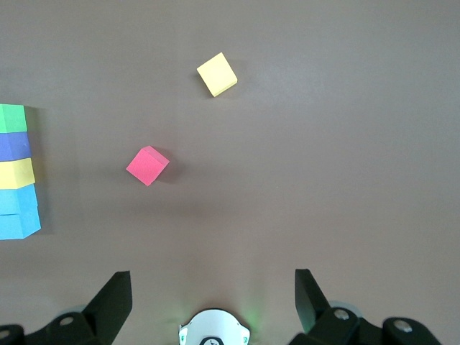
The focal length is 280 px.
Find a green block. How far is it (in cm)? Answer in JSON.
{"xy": [11, 114], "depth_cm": 59.9}
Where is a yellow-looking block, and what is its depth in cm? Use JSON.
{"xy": [216, 72], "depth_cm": 56.4}
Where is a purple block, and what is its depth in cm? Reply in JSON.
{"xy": [15, 147], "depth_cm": 60.9}
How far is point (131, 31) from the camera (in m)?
0.602
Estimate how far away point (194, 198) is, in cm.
67.8
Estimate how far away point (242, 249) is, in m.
0.704
